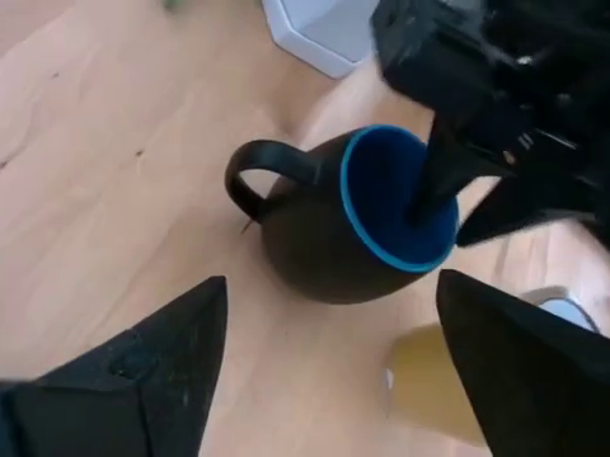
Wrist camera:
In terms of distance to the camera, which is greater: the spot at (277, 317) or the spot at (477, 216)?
It's the spot at (277, 317).
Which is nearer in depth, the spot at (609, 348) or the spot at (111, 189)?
That's the spot at (609, 348).
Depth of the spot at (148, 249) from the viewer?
It's roughly 24.8cm from the lens.
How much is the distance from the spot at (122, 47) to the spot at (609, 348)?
Somewhere around 31.1cm.
